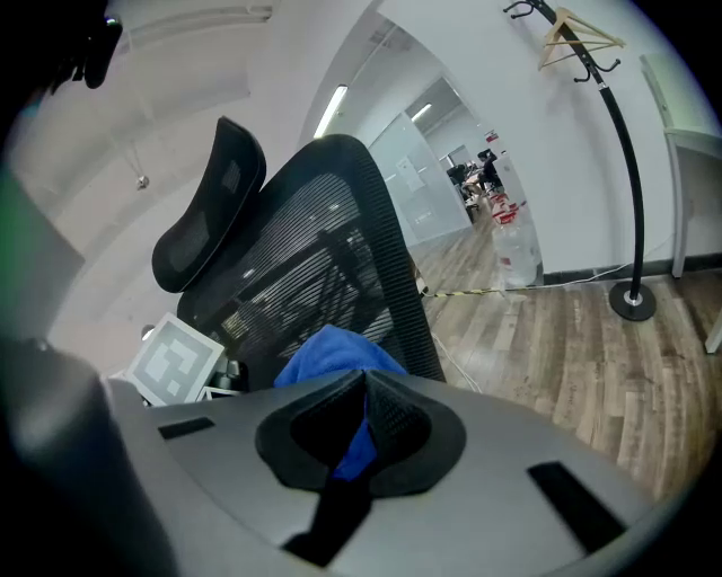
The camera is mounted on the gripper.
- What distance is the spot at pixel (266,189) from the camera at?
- 189 mm from the camera.
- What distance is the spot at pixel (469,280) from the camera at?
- 1461 mm from the camera.
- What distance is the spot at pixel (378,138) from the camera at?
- 2700 mm from the camera.
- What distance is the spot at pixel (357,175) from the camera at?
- 155 mm from the camera.
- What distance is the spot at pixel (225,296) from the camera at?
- 244 mm from the camera.
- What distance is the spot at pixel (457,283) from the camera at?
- 1541 mm from the camera.
